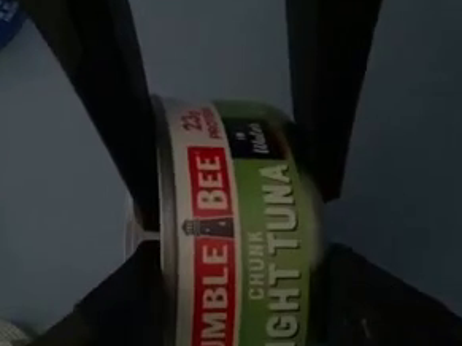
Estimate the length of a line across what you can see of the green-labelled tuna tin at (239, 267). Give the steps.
Physical size ~ 2.9 cm
Edge pixels: (163, 269), (317, 265)
Size in the image = sqrt((317 - 163)**2 + (269 - 265)**2) = 154 px
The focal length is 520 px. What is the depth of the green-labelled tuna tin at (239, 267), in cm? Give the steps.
Depth = focal length * physical size / size in the image = 520 * 2.9 / 154 = 9.8 cm
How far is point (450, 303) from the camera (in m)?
0.15
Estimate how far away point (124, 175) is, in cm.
10.2
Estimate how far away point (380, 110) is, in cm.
17.4
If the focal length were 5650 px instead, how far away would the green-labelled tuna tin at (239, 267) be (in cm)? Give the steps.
Depth = focal length * physical size / size in the image = 5650 * 2.9 / 154 = 106.4 cm
